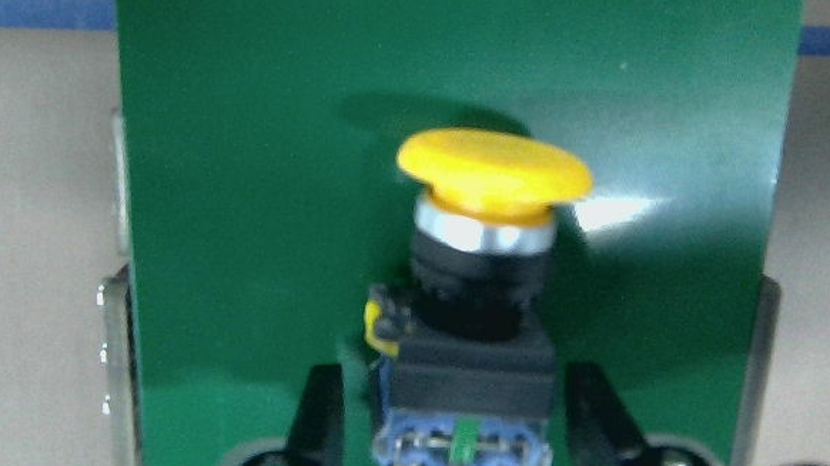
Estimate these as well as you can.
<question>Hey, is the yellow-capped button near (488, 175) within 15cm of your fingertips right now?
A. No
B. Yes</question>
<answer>B. Yes</answer>
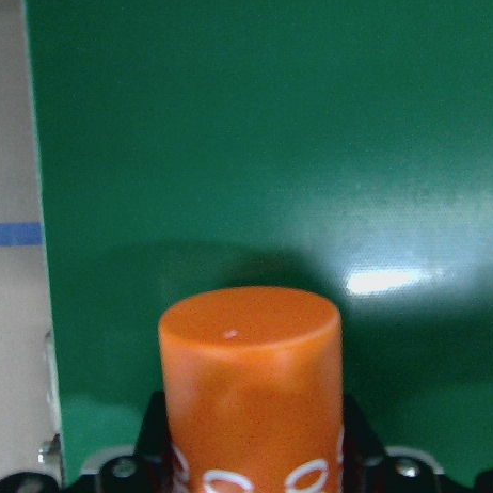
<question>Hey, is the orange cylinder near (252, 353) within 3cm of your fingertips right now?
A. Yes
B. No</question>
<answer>B. No</answer>
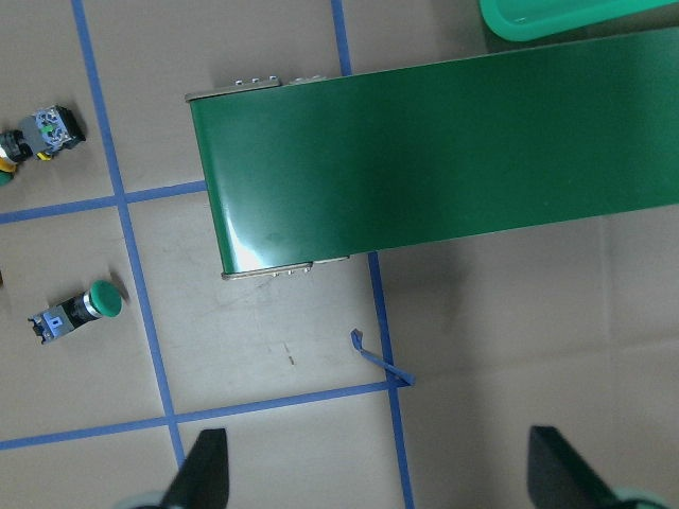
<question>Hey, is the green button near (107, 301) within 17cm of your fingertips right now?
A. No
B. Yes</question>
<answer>A. No</answer>
